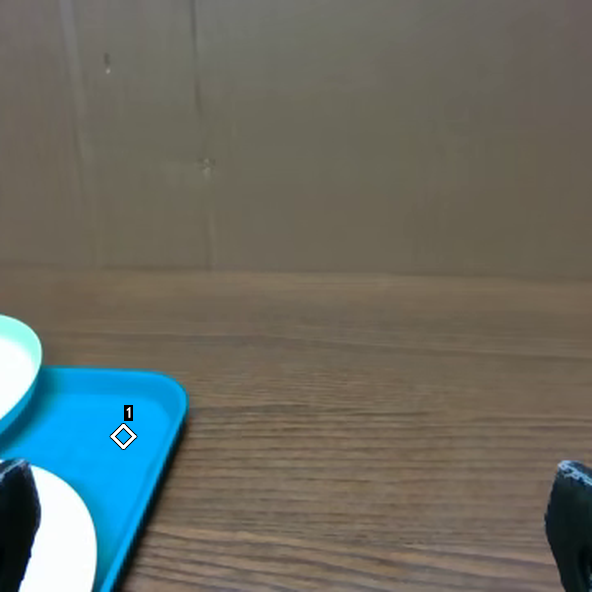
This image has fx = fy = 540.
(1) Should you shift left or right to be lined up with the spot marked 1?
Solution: left
